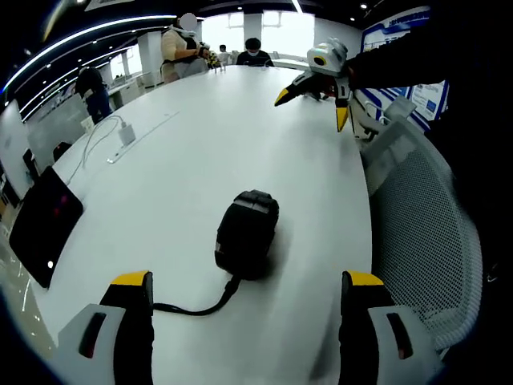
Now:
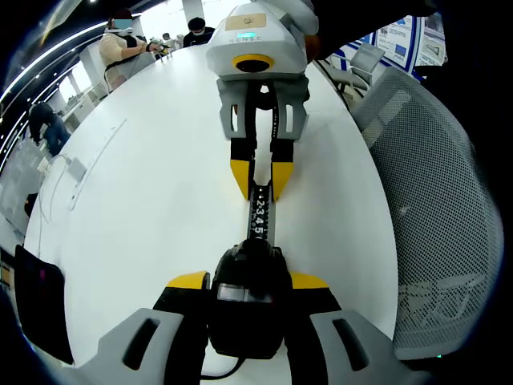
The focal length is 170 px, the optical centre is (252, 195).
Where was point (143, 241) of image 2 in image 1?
[178, 197]
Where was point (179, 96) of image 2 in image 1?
[228, 108]
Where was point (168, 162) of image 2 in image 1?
[212, 152]
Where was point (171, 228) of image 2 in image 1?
[204, 193]
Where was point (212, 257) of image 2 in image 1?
hidden
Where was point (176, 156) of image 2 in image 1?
[219, 150]
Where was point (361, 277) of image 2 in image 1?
[337, 264]
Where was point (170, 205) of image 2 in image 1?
[207, 179]
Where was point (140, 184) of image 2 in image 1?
[185, 160]
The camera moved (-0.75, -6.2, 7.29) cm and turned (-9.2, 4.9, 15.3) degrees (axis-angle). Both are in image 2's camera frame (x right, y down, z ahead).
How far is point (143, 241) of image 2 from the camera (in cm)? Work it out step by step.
Match in image 1: (178, 197)
Lens distortion: too large to triangulate
Depth: about 18.0 cm
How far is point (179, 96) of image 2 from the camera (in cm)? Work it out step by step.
Match in image 1: (228, 108)
Lens distortion: too large to triangulate
Depth: about 37.6 cm
